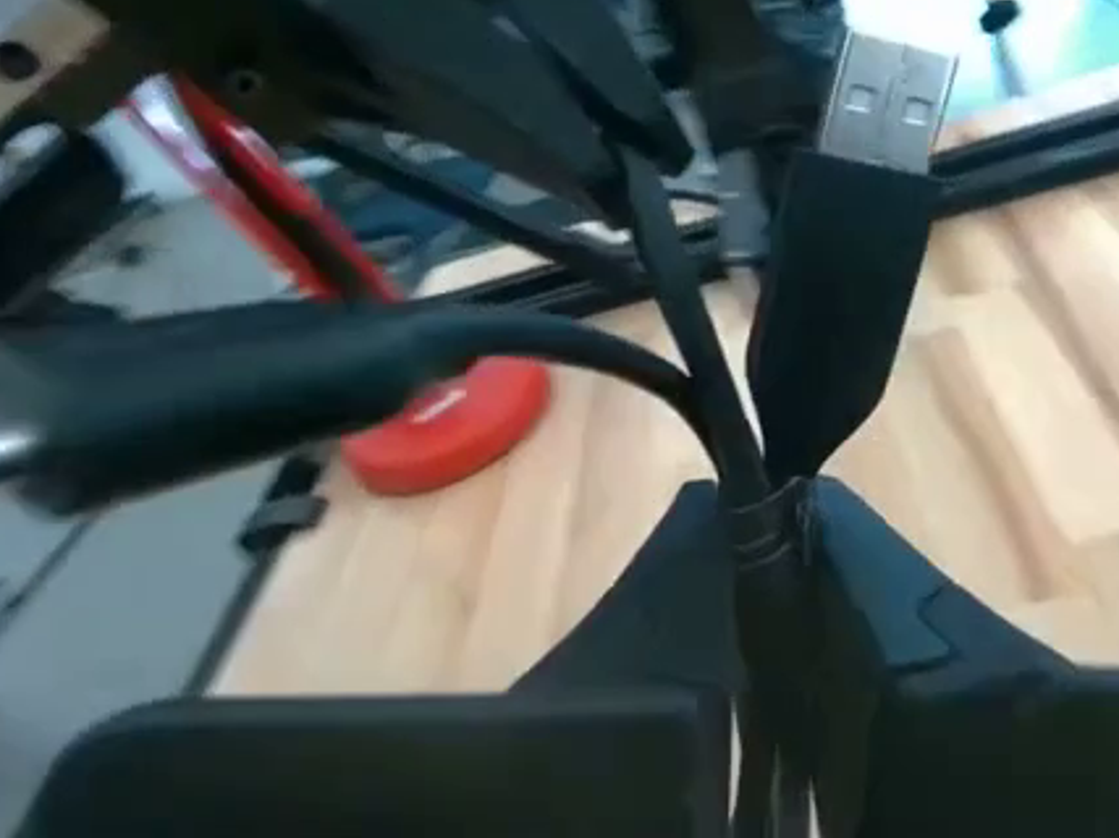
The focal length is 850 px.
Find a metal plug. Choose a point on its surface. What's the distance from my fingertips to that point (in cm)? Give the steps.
Where the fingertips would meet: pixel (751, 518), depth ≈ 10.9 cm
Metal plug: pixel (889, 87), depth ≈ 10.0 cm
Forward = object depth - fingertip depth = 10.0 - 10.9 = -0.9 cm
Right of the fingertips ≈ 1.6 cm
Down from the fingertips ≈ -5.2 cm
Distance = √(forward² + right² + down²) = √((-0.9)² + 1.6² + (-5.2)²) = 5.5 cm
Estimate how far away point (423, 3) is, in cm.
9.3
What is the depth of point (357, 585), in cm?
47.4
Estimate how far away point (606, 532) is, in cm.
44.5
